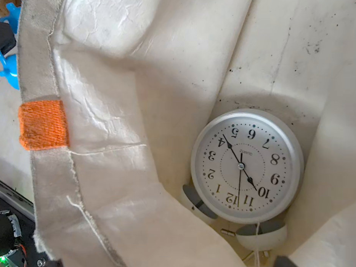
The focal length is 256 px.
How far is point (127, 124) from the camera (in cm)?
21.4
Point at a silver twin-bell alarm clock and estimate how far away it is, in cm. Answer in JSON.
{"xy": [246, 164], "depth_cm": 25.4}
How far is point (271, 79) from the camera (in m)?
0.290
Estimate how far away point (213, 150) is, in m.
0.267
